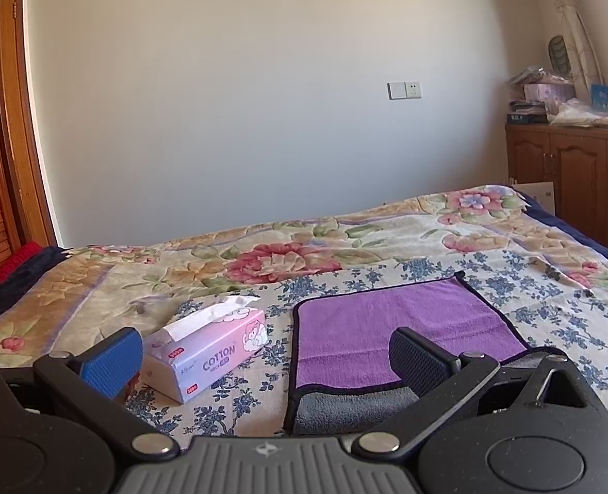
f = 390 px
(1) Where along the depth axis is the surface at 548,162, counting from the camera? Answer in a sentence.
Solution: The surface at 548,162 lies at roughly 4.8 ft from the camera.
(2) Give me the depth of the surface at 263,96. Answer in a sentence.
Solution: The surface at 263,96 appears at a camera distance of 5.4 ft.
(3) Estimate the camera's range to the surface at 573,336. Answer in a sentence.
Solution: Relative to the camera, the surface at 573,336 sits at a depth of 1.3 ft.
